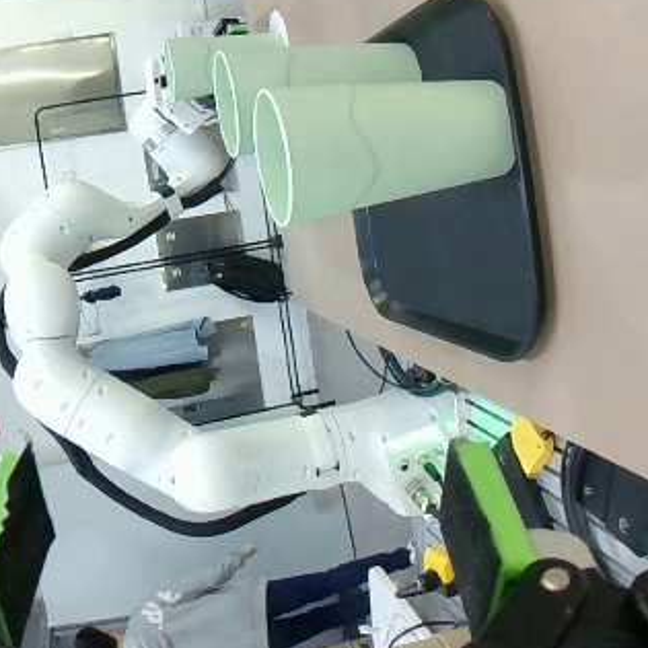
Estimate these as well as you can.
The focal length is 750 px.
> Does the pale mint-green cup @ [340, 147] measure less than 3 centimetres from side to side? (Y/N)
N
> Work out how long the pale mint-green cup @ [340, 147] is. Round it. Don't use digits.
Seventeen centimetres
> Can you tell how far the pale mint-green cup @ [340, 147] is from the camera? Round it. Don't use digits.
Forty-two centimetres
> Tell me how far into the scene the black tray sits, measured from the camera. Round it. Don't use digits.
Fifty-eight centimetres
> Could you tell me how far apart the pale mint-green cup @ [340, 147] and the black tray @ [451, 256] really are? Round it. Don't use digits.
Twenty-one centimetres
